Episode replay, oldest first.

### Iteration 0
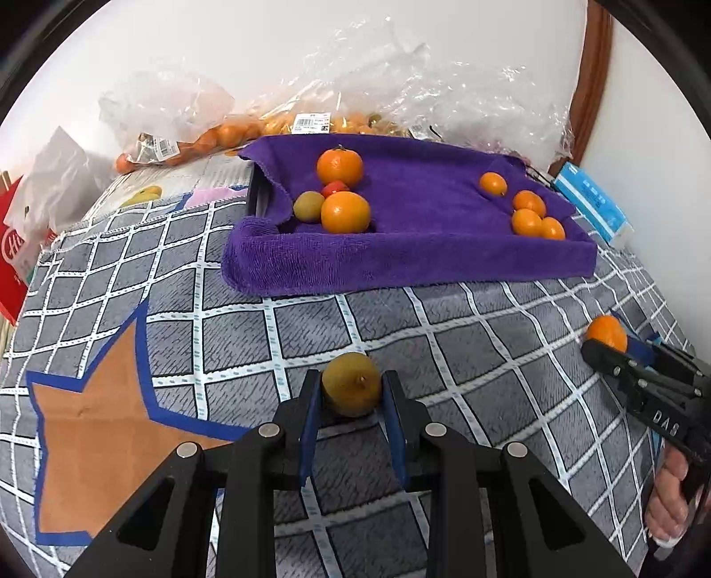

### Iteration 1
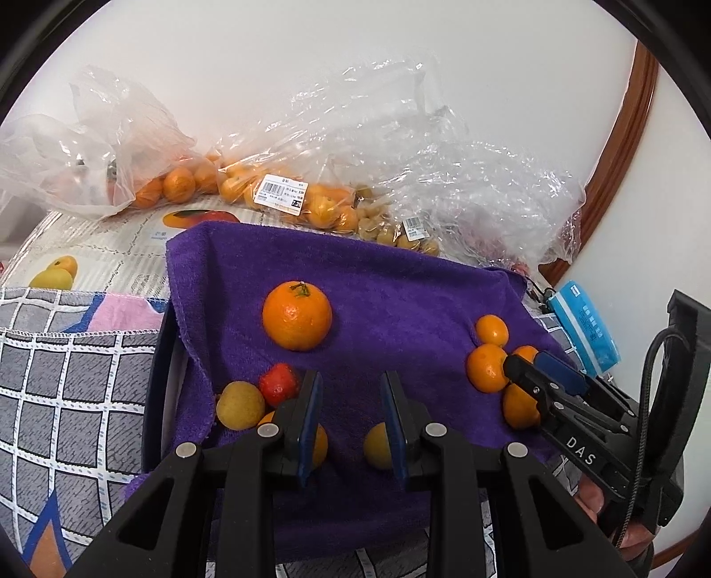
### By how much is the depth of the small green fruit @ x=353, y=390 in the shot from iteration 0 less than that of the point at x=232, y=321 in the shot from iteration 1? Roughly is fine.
6 cm.

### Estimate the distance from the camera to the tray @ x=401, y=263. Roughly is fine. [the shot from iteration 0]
15 cm.

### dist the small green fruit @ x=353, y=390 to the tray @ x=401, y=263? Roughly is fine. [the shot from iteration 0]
8 cm.

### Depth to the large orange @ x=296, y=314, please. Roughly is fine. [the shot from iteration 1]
15 cm.

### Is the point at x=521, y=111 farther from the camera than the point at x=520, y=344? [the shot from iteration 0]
Yep.

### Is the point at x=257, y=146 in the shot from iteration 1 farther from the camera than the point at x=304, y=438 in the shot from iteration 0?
Yep.

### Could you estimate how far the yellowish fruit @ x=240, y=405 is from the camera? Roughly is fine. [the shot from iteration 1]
12 cm.

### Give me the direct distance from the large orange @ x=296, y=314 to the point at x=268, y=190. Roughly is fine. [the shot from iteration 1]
18 cm.

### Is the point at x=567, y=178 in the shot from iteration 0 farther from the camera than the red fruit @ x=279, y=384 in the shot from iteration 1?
Yep.

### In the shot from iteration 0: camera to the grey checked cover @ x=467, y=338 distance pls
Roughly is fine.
15 cm.

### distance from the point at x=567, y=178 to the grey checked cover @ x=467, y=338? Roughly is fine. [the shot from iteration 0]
43 cm.

